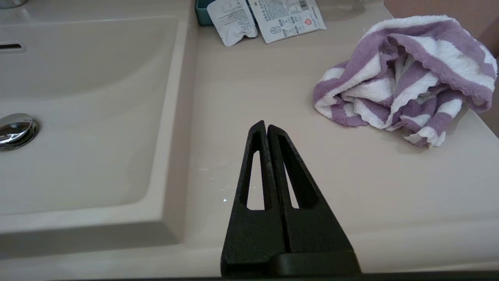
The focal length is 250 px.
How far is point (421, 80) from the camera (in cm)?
26.8
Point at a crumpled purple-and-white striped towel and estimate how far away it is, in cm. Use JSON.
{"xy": [409, 74], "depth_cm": 27.8}
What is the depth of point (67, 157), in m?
0.336
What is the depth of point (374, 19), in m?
0.436
